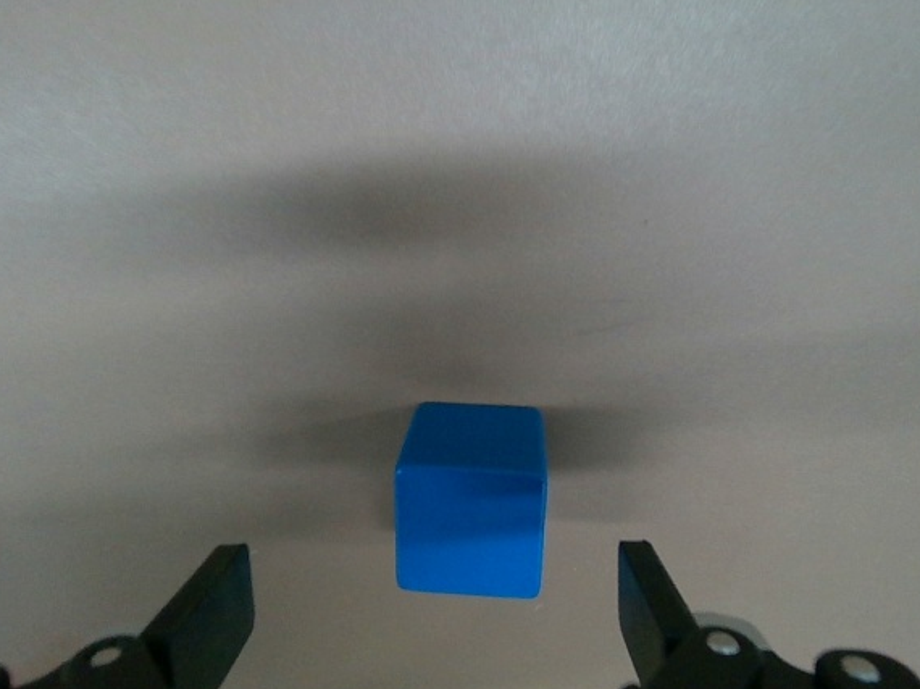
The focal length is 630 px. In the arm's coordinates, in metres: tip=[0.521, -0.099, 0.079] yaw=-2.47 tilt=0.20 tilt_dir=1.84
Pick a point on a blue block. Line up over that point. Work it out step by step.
Blue block: pixel (472, 496)
Where the gripper would land: (454, 460)
Gap right in the image: about 0.006 m
Gap up in the image: about -0.010 m
Image right, in the arm's axes = (cos(yaw), sin(yaw)) = (cos(-2.47), sin(-2.47)) = (-0.783, -0.622)
Image up, in the arm's axes = (-sin(yaw), cos(yaw)) = (0.622, -0.783)
Move = gap right * image right + gap up * image up = 0.006 * (-0.783, -0.622) + (-0.010) * (0.622, -0.783) = (-0.011, 0.004) m
Target = tip + move = (0.521, -0.099) + (-0.011, 0.004) = (0.510, -0.095) m
Length of the move = sqrt((-0.011)^2 + 0.004^2) = 0.012 m
Lined up before moving (within 0.02 m)? 0.012 < 0.02, so yes
